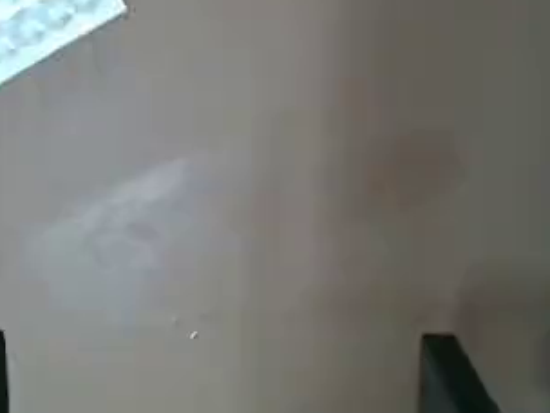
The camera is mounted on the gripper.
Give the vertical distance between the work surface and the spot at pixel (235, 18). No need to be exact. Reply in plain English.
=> It's 0 cm up.
